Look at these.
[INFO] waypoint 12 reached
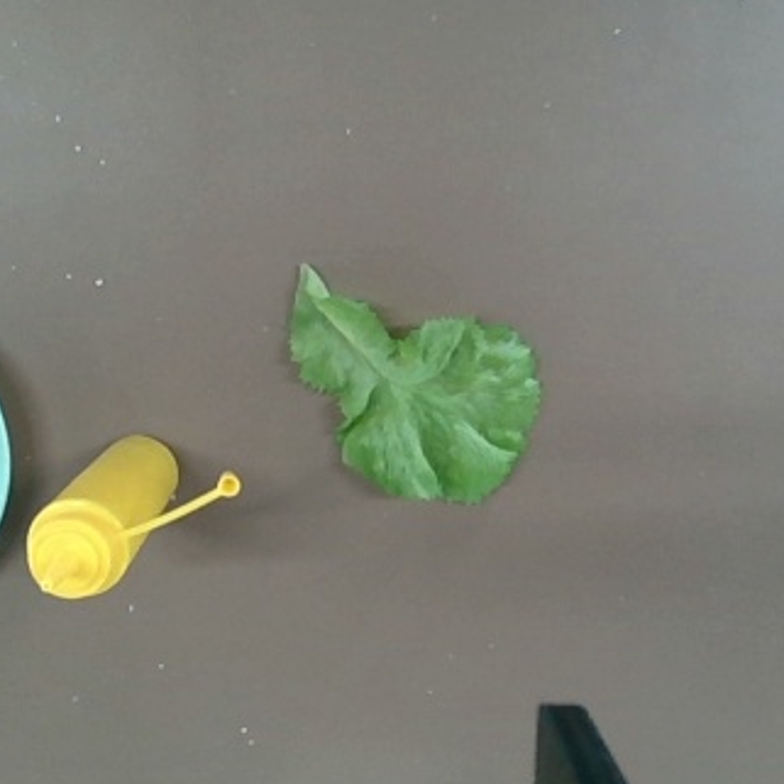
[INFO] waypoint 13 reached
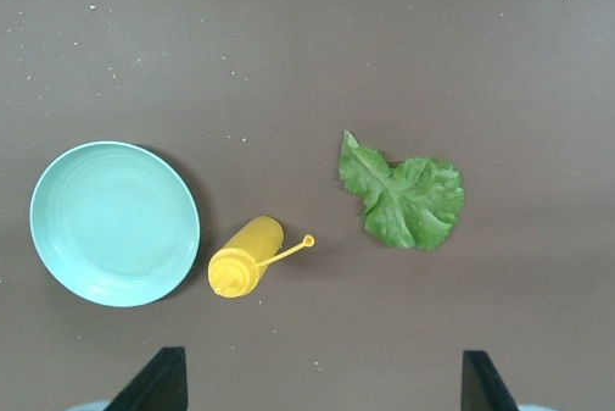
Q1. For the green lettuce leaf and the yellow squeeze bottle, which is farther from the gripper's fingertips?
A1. The green lettuce leaf.

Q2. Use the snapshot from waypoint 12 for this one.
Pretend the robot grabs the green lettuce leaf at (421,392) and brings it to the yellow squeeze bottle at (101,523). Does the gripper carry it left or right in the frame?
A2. Left.

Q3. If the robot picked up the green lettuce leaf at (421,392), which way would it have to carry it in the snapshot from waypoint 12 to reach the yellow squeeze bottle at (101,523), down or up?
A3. Down.

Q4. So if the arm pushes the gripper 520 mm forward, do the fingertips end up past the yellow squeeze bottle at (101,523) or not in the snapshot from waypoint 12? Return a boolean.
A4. True

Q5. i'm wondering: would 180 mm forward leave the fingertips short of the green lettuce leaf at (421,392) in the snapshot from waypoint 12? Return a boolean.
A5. True

